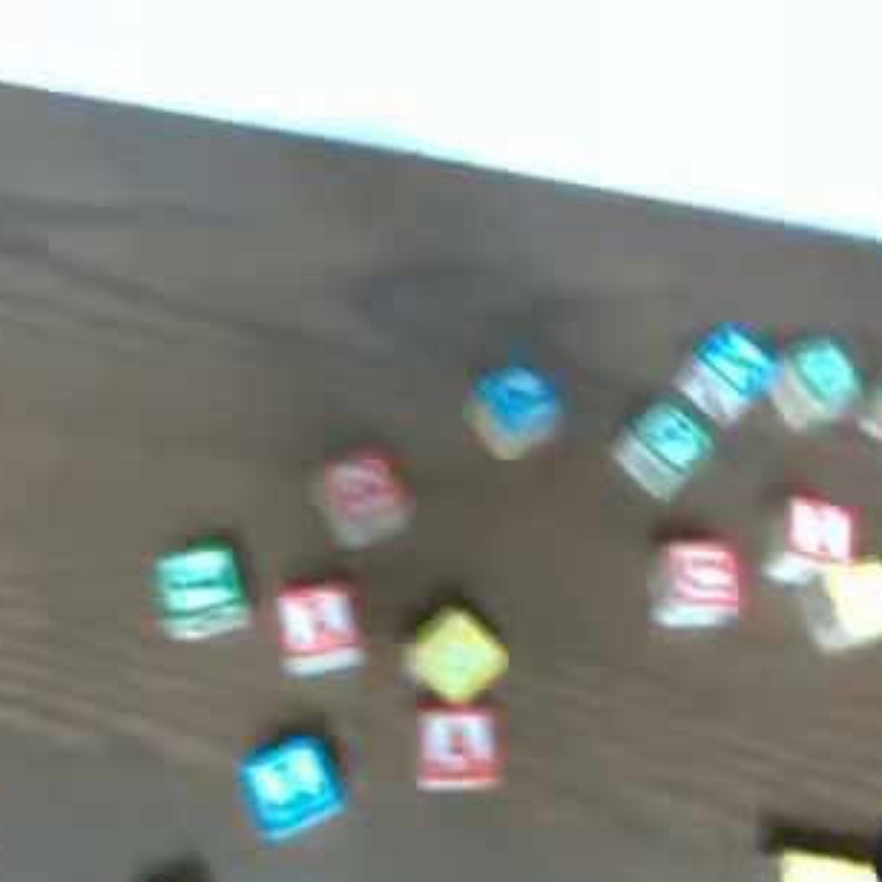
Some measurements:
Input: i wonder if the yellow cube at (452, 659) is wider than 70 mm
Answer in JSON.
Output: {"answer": false}
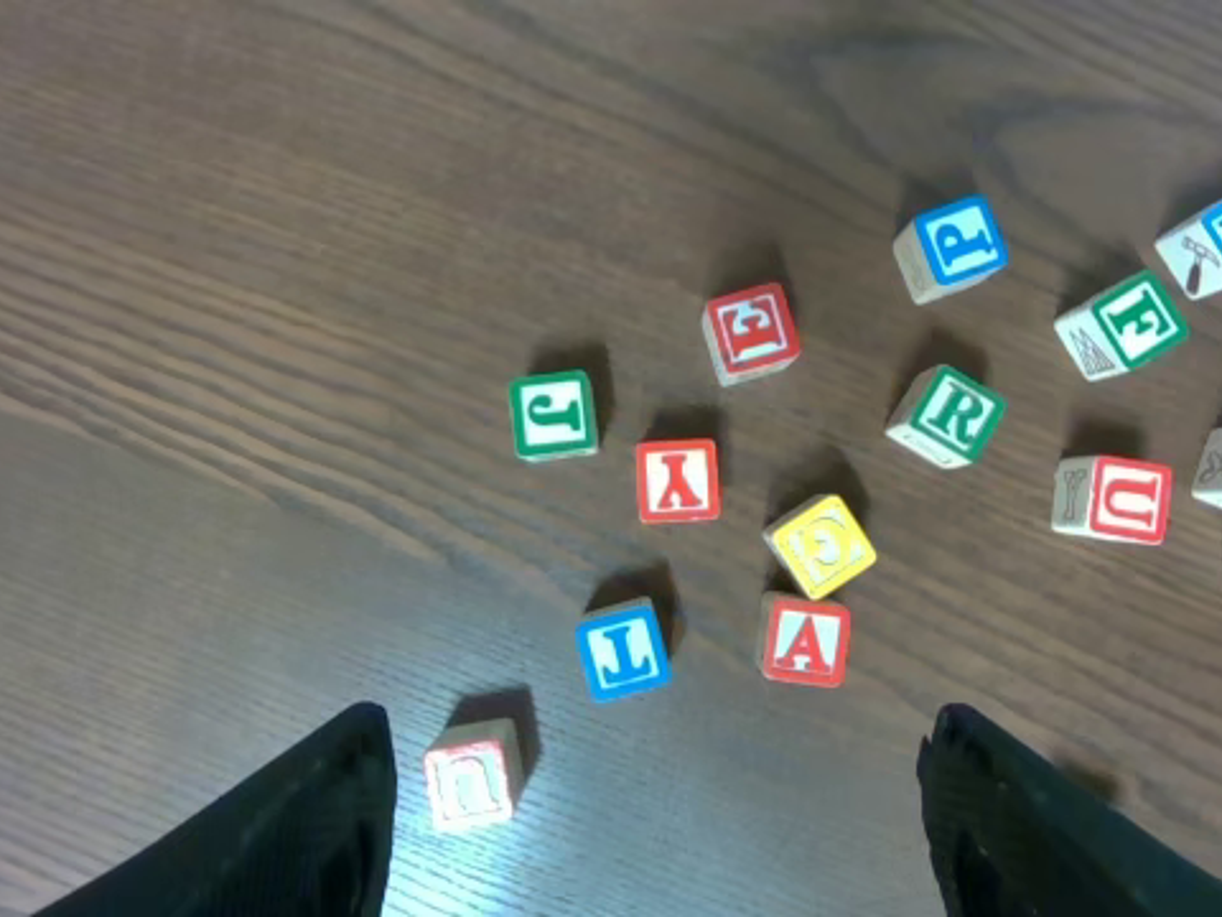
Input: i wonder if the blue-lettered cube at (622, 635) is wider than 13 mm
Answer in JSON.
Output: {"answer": true}
